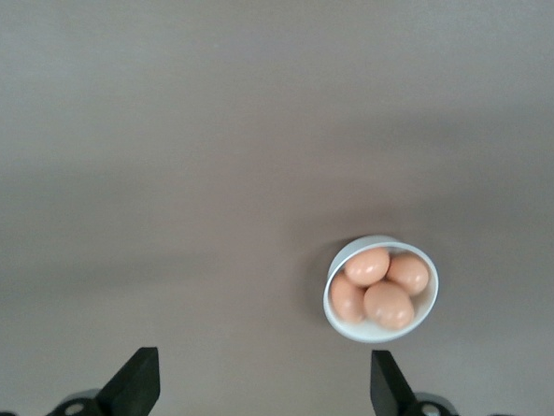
**What is the depth value of the bowl located at x=350, y=325? Answer in mm.**
Approximately 390 mm

**Operator question: is the bowl located at x=350, y=325 to the gripper's left in this view? Answer yes or no.**
No

